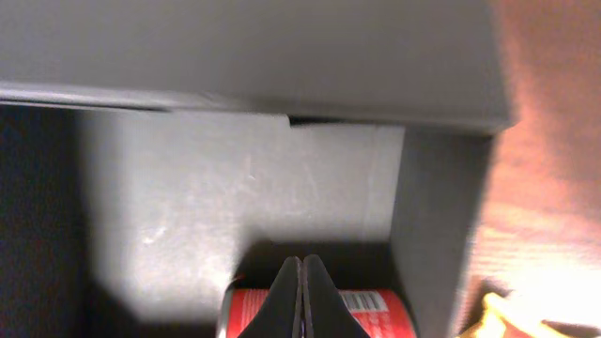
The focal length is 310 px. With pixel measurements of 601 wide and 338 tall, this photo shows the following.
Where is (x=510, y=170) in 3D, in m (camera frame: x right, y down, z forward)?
(0.145, 0.002, 0.206)

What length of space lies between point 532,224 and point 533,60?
11.4cm

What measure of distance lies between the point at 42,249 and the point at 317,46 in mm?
163

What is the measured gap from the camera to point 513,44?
18.8 cm

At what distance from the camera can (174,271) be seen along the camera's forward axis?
0.646 ft

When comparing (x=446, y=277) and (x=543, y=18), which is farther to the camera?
(x=543, y=18)

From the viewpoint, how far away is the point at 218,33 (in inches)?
4.12

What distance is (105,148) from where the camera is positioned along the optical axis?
177 millimetres

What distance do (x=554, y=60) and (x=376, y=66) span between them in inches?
6.40

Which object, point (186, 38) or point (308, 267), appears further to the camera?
point (186, 38)

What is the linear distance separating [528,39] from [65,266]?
305 mm

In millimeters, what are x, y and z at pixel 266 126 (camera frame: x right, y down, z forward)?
(-19, -25, 182)

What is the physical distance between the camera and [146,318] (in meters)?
0.20

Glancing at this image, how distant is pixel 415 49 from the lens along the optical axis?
4.40 inches

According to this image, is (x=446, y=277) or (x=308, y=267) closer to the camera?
(x=308, y=267)

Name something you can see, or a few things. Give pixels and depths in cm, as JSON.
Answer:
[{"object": "box floor", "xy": [235, 196], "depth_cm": 19.0}, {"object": "can", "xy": [377, 314], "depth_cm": 16.5}]

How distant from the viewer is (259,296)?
6.98 inches

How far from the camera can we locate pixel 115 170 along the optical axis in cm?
18.0
